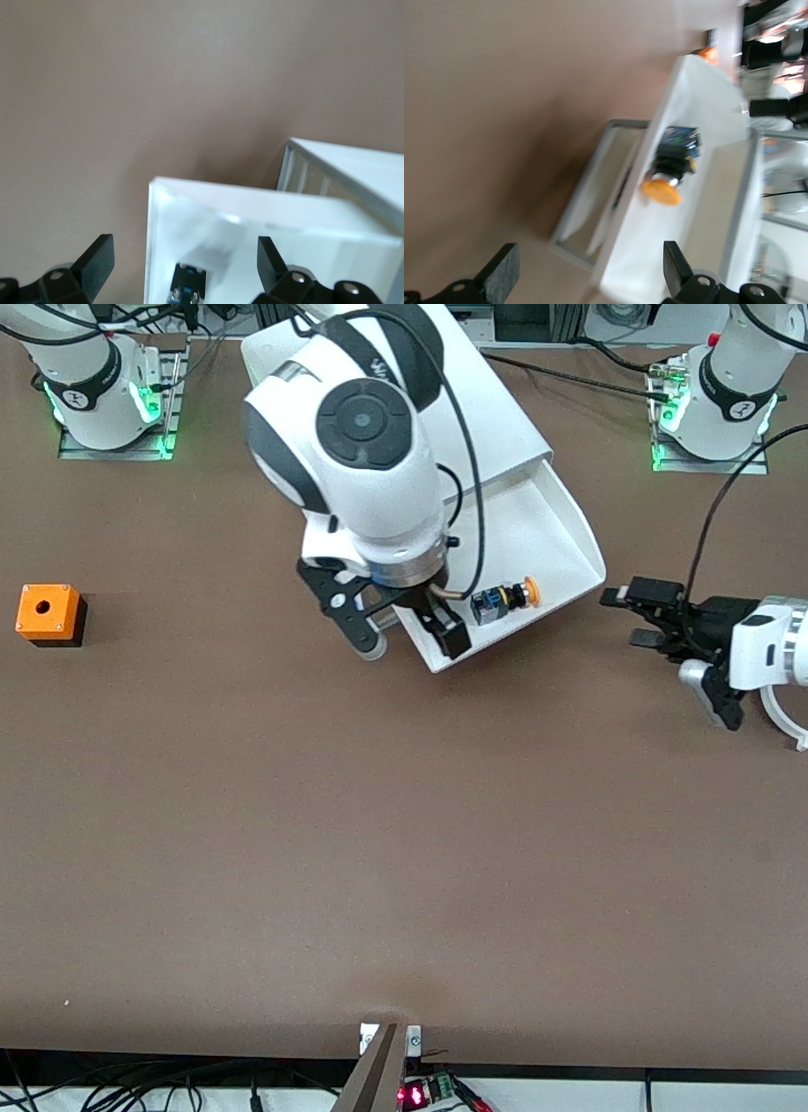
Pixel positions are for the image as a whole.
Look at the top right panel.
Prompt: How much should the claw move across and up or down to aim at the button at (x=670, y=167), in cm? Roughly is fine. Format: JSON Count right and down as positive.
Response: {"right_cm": 8, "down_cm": -4}

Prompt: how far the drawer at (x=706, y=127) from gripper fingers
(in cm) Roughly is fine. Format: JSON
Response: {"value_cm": 29}

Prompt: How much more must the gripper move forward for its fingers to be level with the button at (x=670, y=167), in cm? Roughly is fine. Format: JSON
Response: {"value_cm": 11}

